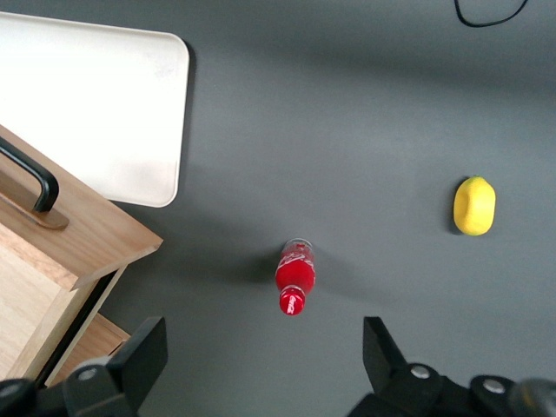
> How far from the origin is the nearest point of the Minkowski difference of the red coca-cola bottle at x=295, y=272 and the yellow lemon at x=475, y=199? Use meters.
0.21 m.
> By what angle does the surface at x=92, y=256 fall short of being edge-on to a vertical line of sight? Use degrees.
4°.
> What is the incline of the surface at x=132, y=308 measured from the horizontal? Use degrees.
0°.
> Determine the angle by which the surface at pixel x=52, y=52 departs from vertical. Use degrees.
89°.
